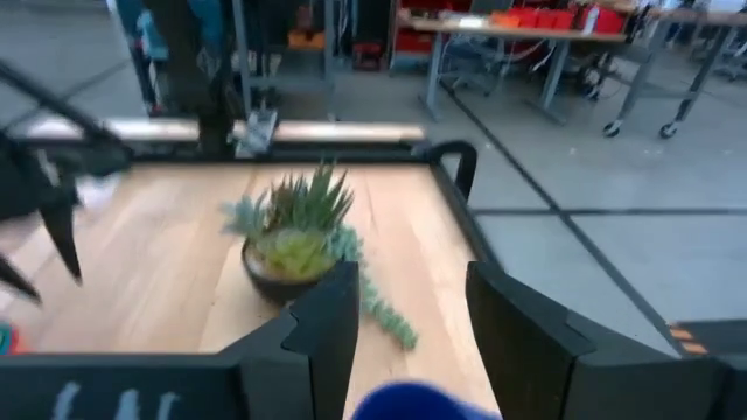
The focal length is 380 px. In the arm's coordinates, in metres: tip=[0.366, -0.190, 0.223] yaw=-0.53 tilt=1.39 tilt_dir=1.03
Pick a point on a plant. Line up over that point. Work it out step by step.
Plant: at (294, 229)
Where the gripper would land: below the image
Gap right in the image ~ -0.081 m
Gap up in the image ~ 0.221 m
Image right, in the arm's axes = (cos(yaw), sin(yaw)) = (cos(-0.53), sin(-0.53)) = (0.863, -0.506)
Image up, in the arm's axes = (-sin(yaw), cos(yaw)) = (0.506, 0.863)
Move = gap right * image right + gap up * image up = -0.081 * (0.863, -0.506) + 0.221 * (0.506, 0.863) = (0.042, 0.232) m
New position = tip + move = (0.366, -0.190) + (0.042, 0.232) = (0.408, 0.042) m
Length of the move = sqrt(0.042**2 + 0.232**2) = 0.236 m
Lined up to begin with (within 0.02 m)? 0.236 >= 0.02, so no
